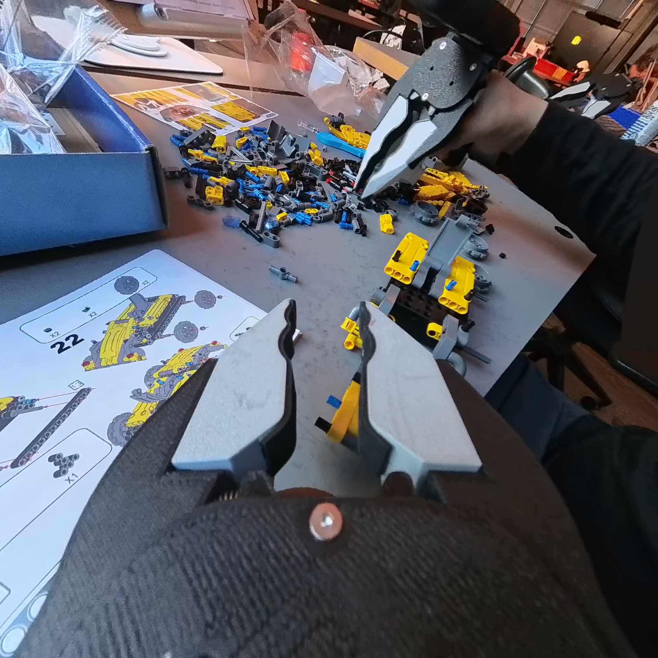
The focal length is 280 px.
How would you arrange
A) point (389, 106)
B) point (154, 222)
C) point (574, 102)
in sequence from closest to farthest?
point (154, 222)
point (389, 106)
point (574, 102)

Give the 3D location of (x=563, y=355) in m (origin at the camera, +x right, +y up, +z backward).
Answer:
(0.877, -0.098, -1.034)

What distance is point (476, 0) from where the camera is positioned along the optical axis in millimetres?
208

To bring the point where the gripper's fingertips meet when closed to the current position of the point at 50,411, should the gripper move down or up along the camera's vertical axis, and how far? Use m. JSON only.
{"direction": "down", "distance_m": 0.053}

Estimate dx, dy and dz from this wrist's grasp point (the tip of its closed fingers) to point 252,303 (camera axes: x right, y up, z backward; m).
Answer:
(-0.055, 0.003, -0.050)

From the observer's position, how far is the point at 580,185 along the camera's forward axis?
314mm

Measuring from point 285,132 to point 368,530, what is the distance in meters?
0.447

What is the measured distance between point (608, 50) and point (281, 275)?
7.286 m

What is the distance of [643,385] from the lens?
35.8 centimetres

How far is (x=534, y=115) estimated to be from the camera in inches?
11.67

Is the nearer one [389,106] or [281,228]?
[281,228]

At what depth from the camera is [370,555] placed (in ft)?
0.150

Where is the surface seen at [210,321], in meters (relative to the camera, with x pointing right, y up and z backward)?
(-0.078, 0.005, -0.182)

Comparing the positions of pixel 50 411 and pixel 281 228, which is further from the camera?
pixel 281 228

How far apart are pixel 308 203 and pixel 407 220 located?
135 mm

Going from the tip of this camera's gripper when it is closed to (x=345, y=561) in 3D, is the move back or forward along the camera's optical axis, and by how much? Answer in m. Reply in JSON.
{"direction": "back", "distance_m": 0.107}

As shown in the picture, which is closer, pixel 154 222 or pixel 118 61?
pixel 154 222

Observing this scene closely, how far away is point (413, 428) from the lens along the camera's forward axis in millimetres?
71

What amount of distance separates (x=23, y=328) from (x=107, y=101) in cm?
16.5

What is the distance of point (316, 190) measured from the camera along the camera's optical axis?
1.051ft

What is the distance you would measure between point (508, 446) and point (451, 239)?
0.202 m

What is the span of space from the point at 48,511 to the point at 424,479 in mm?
136

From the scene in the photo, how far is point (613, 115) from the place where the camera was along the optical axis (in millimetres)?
1278

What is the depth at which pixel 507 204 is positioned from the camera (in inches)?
19.57

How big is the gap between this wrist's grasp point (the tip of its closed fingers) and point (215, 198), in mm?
181

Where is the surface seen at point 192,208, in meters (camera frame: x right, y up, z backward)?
(-0.122, 0.108, -0.248)

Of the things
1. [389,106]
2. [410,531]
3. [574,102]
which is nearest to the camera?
[410,531]
